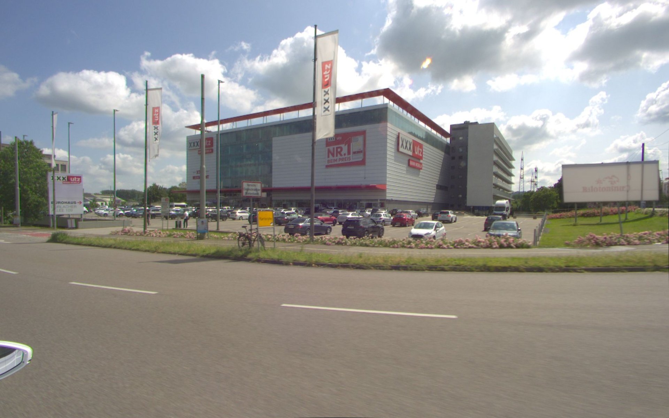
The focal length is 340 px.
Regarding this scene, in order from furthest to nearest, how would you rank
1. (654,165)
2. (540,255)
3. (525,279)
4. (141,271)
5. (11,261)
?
(654,165), (11,261), (540,255), (141,271), (525,279)

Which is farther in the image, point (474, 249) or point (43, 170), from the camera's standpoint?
point (43, 170)

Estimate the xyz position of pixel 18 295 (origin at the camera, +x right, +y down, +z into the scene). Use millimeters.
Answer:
(-5963, 1455, 6443)

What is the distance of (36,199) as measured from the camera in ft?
132

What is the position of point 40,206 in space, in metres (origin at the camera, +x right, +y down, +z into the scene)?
(-37.19, -1.04, 43.22)

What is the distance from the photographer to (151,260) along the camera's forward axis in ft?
40.4

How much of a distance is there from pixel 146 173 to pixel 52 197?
17997 mm

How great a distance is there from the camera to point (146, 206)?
26.0 m

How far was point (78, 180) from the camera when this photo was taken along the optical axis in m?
37.5

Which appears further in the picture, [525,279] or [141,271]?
[141,271]

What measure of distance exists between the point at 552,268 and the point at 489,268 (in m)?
1.55

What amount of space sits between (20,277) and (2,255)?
719 centimetres

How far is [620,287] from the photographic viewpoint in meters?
6.97

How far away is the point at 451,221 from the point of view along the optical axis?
45412mm

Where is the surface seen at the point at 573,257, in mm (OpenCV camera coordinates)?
(6722, 1149, 9635)

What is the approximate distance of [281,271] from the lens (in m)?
9.63

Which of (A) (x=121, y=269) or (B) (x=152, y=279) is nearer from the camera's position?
(B) (x=152, y=279)

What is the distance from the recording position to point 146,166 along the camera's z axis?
26.0 metres

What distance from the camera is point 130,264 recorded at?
36.6 ft

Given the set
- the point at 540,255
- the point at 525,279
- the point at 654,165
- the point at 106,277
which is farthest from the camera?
the point at 654,165

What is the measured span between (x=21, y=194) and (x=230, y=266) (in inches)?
1679

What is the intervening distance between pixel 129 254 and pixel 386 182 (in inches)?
2699

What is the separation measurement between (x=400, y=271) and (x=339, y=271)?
172 cm
